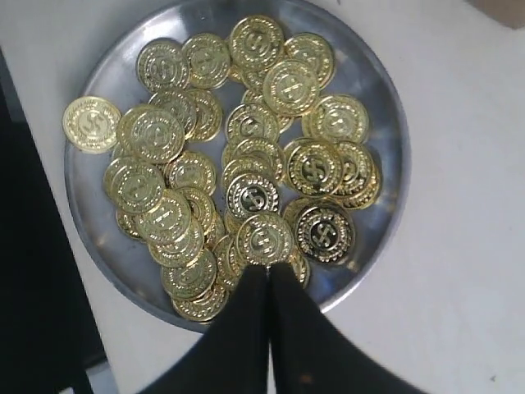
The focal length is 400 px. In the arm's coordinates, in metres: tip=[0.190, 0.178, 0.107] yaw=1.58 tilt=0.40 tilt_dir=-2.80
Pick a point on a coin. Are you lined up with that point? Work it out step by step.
Coin: at (261, 238)
Spot straight below the gripper: (283, 241)
Offset right in the picture: about -0.013 m
Offset up in the picture: about 0.001 m
Picture right, in the arm's axes = (cos(yaw), sin(yaw)) = (cos(1.58), sin(1.58)) = (-0.009, 1.000)
Picture up, in the arm's axes = (-sin(yaw), cos(yaw)) = (-1.000, -0.009)
Move = offset right * picture right + offset up * picture up = -0.013 * (-0.009, 1.000) + 0.001 * (-1.000, -0.009) = (-0.001, -0.013) m
New position = tip + move = (0.190, 0.178) + (-0.001, -0.013) = (0.189, 0.165) m
Distance to move = sqrt((-0.001)^2 + (-0.013)^2) = 0.013 m
Lined up (within 0.02 m)? 0.013 < 0.02, so yes
